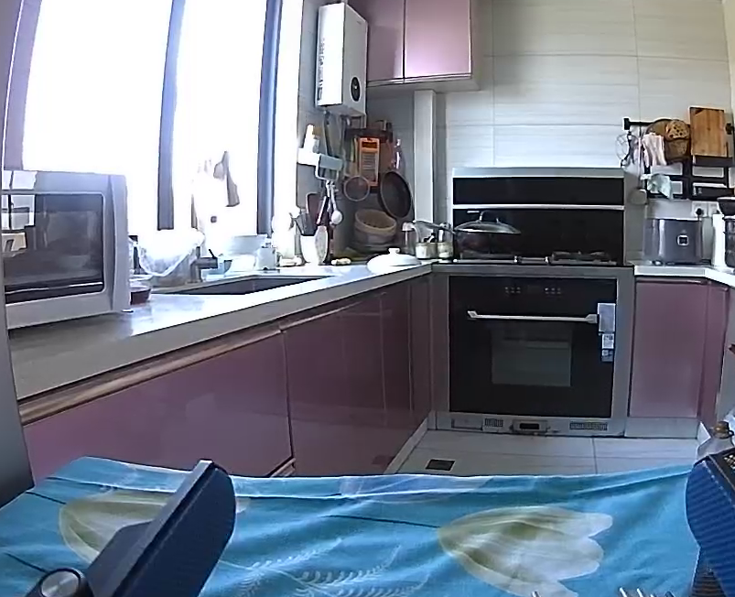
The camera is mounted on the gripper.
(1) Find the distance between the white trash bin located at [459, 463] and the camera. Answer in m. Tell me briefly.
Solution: I can't tell, because I don't see any white trash bin.
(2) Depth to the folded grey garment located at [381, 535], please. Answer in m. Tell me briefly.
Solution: No folded grey garment in view, so I can't say.
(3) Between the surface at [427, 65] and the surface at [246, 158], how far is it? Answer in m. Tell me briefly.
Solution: 1.07 metres or so.
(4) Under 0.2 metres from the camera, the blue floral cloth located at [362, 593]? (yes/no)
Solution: No
